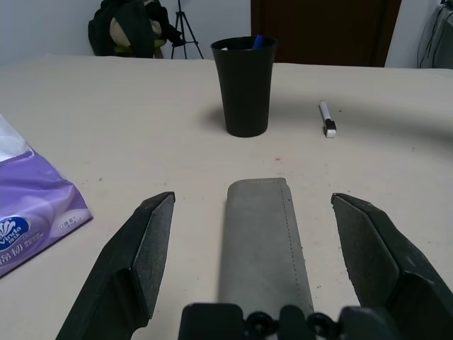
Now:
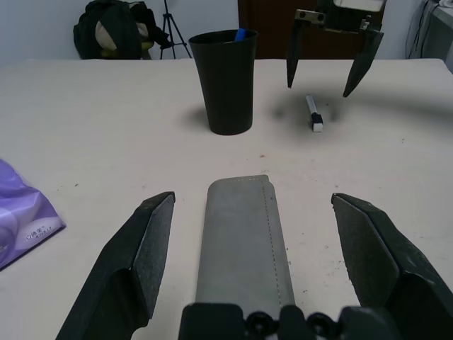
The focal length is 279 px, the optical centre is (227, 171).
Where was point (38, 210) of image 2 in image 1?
[71, 201]
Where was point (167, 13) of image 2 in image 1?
[180, 11]
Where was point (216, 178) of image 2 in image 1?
[234, 179]
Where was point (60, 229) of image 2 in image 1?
[88, 220]
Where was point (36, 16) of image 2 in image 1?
[53, 11]
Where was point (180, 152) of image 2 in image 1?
[199, 152]
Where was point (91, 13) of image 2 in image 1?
[106, 9]
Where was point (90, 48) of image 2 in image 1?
[105, 44]
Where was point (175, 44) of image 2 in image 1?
[186, 42]
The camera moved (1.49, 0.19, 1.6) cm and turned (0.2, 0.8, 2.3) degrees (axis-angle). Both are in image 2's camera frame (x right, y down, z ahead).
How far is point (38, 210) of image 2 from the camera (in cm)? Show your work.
In image 1: (71, 201)
Lens distortion: small
With the camera's turn undone = (71, 201) rotated by (-0.2, -0.8, -2.3) degrees = (67, 209)
Shift in x = 67 − 38 = 29 px
Pixels from centre = 67 − 227 = -160 px
Depth = (focal length × move right − pixels from centre × move ahead) / shift = (279 × 1.49 − (-160) × 1.6) / 29 = (415.71 − (-256)) / 29 = 671.71 / 29 = 23.2 cm
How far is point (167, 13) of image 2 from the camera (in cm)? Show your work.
In image 1: (180, 11)
Lens distortion: small
With the camera's turn undone = (180, 11) rotated by (-0.2, -0.8, -2.3) degrees = (170, 14)
Shift in x = 170 − 167 = 3 px, too small to triangulate
Depth ≈ 189.9 cm
